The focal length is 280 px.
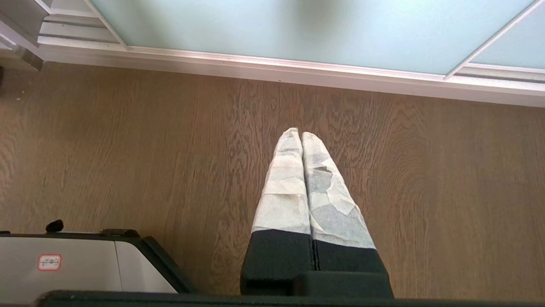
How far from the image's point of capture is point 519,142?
0.75 meters

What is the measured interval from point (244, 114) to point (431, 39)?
0.46m

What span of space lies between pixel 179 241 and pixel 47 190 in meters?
0.36

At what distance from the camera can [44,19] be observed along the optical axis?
717 millimetres

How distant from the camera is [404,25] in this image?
53.5cm

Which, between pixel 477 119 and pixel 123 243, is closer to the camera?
pixel 123 243

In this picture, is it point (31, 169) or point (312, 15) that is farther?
point (31, 169)

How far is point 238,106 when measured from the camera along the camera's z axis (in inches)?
29.49

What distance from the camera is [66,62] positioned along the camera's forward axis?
0.77 metres

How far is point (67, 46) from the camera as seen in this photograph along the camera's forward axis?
70.7cm

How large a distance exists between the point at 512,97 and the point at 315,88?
21.04 inches

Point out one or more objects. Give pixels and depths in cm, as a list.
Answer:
- floor (127, 149): 71.5 cm

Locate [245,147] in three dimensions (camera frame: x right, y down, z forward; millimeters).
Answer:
(-77, -18, 723)

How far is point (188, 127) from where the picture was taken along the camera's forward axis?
2.403ft

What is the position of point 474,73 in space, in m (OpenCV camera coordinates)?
(0.509, -0.206, 0.697)

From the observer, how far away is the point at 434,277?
67.4cm

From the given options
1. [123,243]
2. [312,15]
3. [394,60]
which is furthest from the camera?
[394,60]

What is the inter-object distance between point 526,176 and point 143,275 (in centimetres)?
93.9
